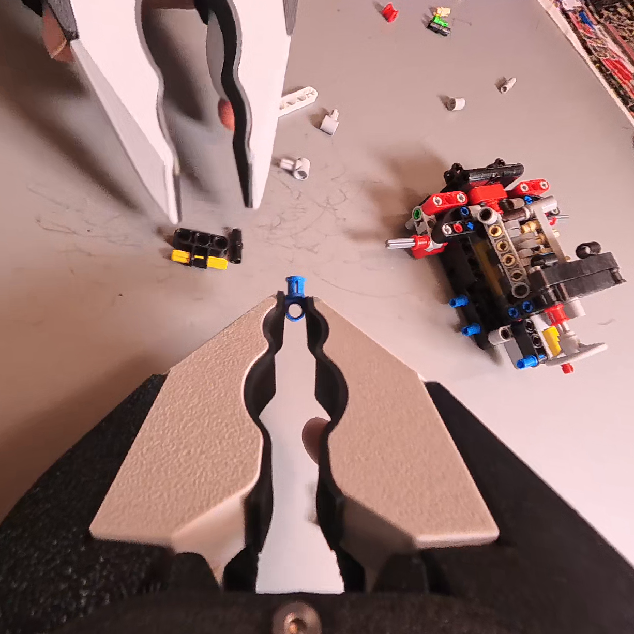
(1) how much further back is pixel column 607, row 269 compared to pixel column 363, row 503
Round it.
Solution: 14 cm.
(2) Need to know the nearer one: pixel column 344, row 156 or pixel column 513, row 147.
Solution: Pixel column 344, row 156.
(3) At what distance from the camera does pixel column 545, row 278 appear? Round it.
Solution: 19 cm.
(4) Is the camera closer to pixel column 294, row 206 than to pixel column 263, row 355? Return a boolean.
Solution: False
(5) how far is pixel column 294, row 206 from pixel column 263, row 355 in real life
Round it.
Solution: 13 cm.
(6) Please compute the straight-line distance between pixel column 363, row 503 and pixel column 513, row 147. Round it.
Solution: 30 cm.
